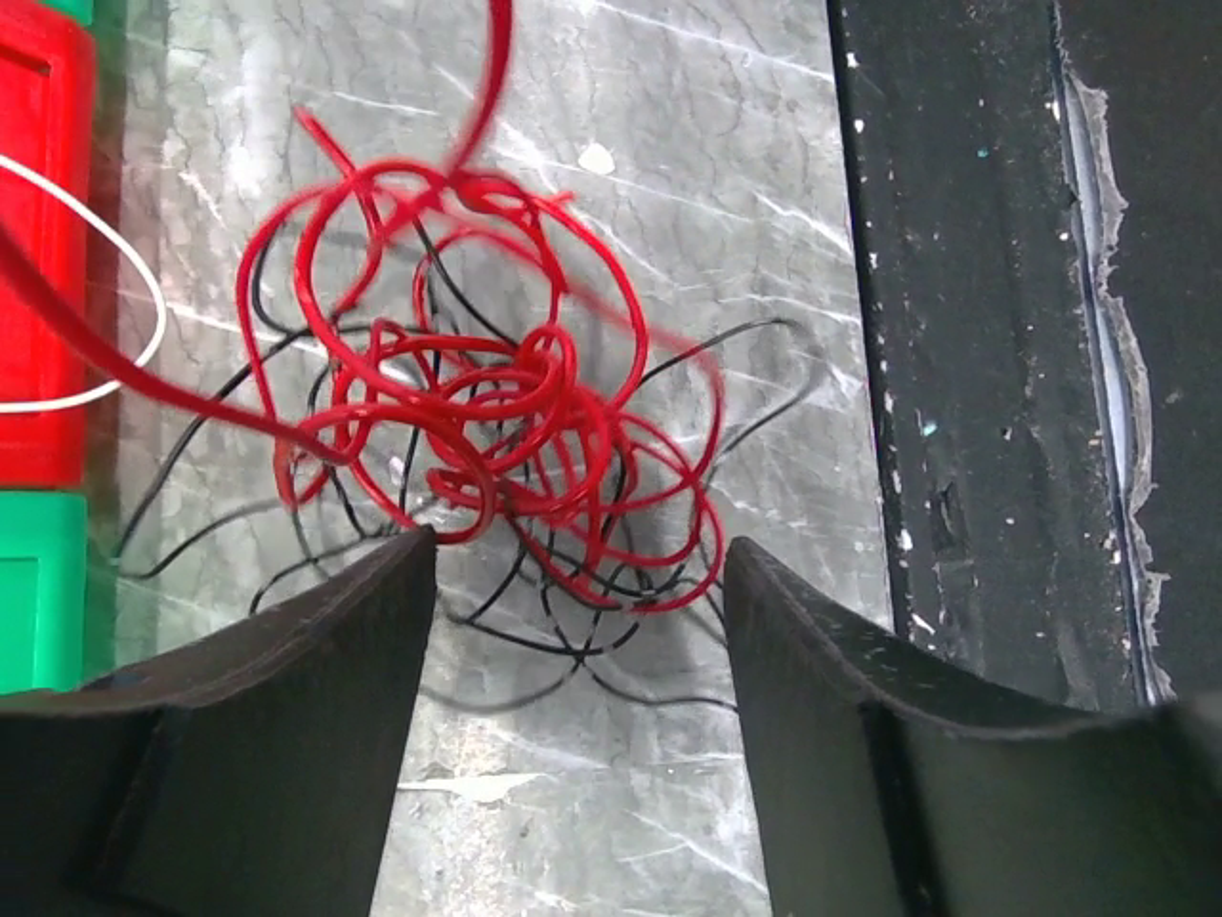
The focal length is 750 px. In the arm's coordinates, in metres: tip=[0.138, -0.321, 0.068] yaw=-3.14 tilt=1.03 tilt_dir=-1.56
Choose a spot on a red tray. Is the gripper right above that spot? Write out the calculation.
Red tray: pixel (44, 46)
Spot straight below the gripper: (590, 557)
Offset right in the image ≈ -0.135 m
Offset up in the image ≈ 0.122 m
Image right, in the arm's axes = (cos(yaw), sin(yaw)) = (cos(-3.14), sin(-3.14)) = (-1.000, -0.002)
Image up, in the arm's axes = (-sin(yaw), cos(yaw)) = (0.002, -1.000)
Move = offset right × image right + offset up × image up = -0.135 × (-1.000, -0.002) + 0.122 × (0.002, -1.000) = (0.135, -0.122) m
Target = tip + move = (0.138, -0.321) + (0.135, -0.122) = (0.273, -0.443) m
Length of the move = √(0.135² + (-0.122)²) = 0.182 m
Lined up (within 0.02 m)? 0.182 ≥ 0.02, so no
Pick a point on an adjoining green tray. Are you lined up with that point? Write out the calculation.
Adjoining green tray: pixel (44, 533)
Spot straight below the gripper: (590, 557)
Offset right in the image ≈ -0.125 m
Offset up in the image ≈ 0.002 m
Image right, in the arm's axes = (cos(yaw), sin(yaw)) = (cos(-3.14), sin(-3.14)) = (-1.000, -0.002)
Image up, in the arm's axes = (-sin(yaw), cos(yaw)) = (0.002, -1.000)
Move = offset right × image right + offset up × image up = -0.125 × (-1.000, -0.002) + 0.002 × (0.002, -1.000) = (0.125, -0.002) m
Target = tip + move = (0.138, -0.321) + (0.125, -0.002) = (0.263, -0.323) m
Length of the move = √(0.125² + (-0.002)²) = 0.125 m
Lined up (within 0.02 m)? 0.125 ≥ 0.02, so no
